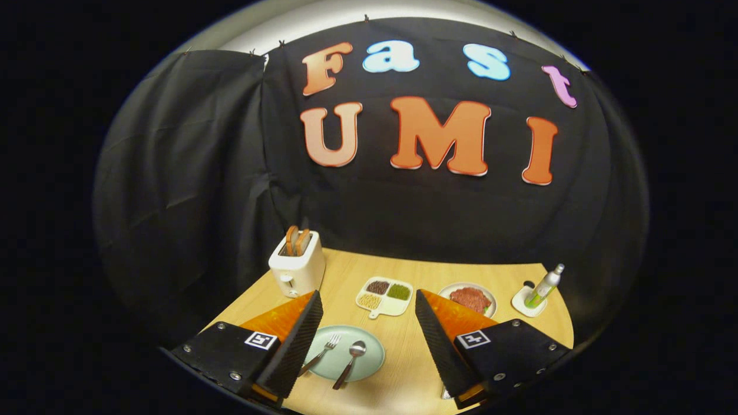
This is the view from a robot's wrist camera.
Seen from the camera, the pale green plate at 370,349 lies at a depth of 34.8cm.
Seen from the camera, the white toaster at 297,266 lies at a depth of 48.4cm.
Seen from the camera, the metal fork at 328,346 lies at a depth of 35.7cm.
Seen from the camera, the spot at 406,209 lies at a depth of 77.9cm.
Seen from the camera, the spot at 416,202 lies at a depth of 75.0cm.
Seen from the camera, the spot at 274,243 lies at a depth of 102.1cm.
